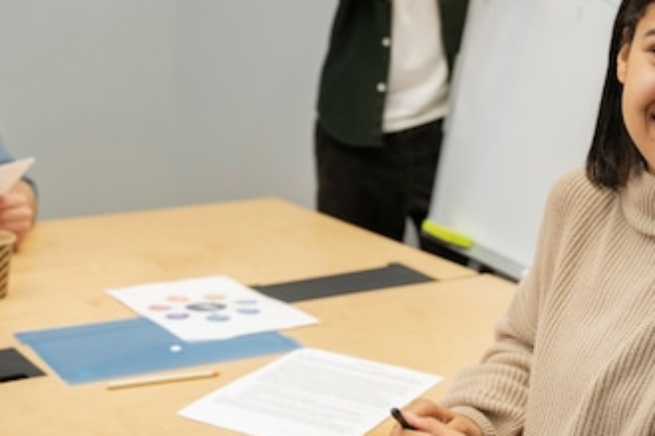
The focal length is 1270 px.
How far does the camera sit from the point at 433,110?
2.98m

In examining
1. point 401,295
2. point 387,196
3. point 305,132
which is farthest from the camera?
point 305,132

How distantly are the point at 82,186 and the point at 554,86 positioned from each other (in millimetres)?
2376

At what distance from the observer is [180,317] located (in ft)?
6.39

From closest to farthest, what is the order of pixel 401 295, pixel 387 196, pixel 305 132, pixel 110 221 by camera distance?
pixel 401 295 → pixel 110 221 → pixel 387 196 → pixel 305 132

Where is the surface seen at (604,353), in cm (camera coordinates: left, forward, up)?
(-28, 132, -14)

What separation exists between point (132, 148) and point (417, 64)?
6.08ft

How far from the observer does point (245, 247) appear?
2.37 meters

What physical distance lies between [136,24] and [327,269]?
2.43 metres

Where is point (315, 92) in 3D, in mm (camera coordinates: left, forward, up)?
(37, 3913, 389)

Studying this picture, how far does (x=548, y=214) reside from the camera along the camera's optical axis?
1.50m

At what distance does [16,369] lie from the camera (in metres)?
1.71

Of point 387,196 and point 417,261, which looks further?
point 387,196

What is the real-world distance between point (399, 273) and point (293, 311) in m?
0.30

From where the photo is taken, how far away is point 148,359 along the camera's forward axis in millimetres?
1767

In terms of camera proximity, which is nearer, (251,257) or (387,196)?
(251,257)

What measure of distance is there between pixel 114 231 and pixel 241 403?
91 cm

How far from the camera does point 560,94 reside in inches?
97.2

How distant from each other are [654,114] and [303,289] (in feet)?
3.12

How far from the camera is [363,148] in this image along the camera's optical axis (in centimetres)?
303

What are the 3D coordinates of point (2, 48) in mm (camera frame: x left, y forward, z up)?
(1076, 4158, 560)

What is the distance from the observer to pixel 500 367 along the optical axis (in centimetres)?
157

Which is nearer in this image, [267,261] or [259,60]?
[267,261]
